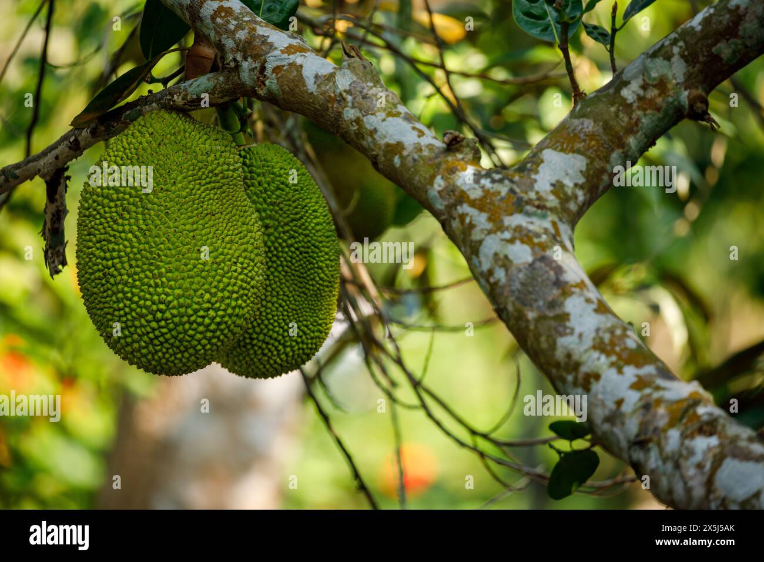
distance camera the green leaf at (114, 93)
~1.53 m
Give me the range from the camera to the second jackfruit at (288, 267).
~1.64 m
Tell me the distance between the camera and the green jackfruit at (170, 246).
~1.45 m
Depth reading at the spot at pixel (565, 9)?
~1.51 m
I want to know how far the spot at pixel (197, 56) is from the camera.
~1.54 m
I'd like the distance from the camera to the spot at pixel (508, 221).
~1.28 m
